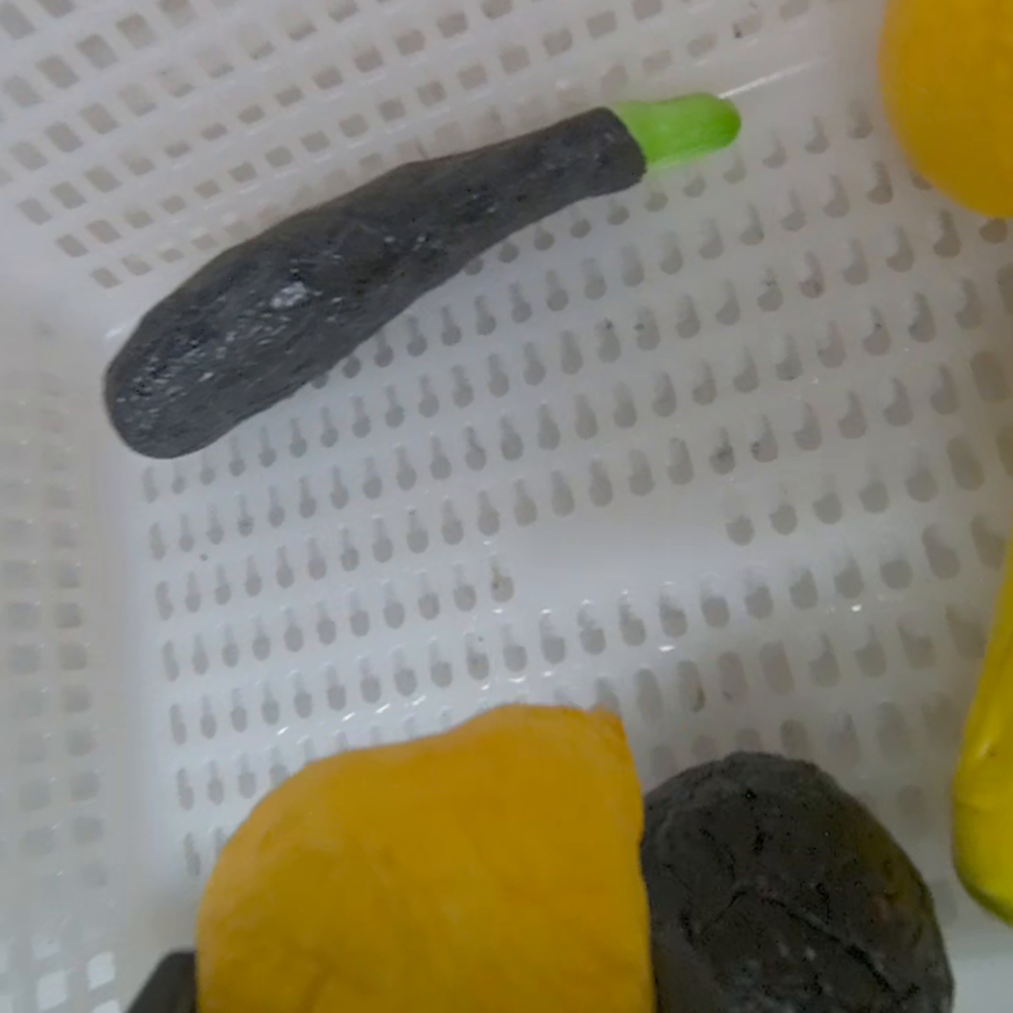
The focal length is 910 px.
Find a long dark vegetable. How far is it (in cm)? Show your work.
Pixel: (284, 299)
Edge pixels: (108, 410), (636, 104)
Span in pixels = √((636 − 108)² + (410 − 104)²) = 610 px
Real span ≈ 14.7 cm
Depth = focal length × real span ÷ span in pixels = 910 × 14.7 ÷ 610 = 21.9 cm
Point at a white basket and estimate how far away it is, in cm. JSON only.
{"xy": [646, 486], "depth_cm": 21.7}
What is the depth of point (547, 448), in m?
0.226
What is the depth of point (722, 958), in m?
0.149
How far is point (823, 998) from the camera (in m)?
0.144
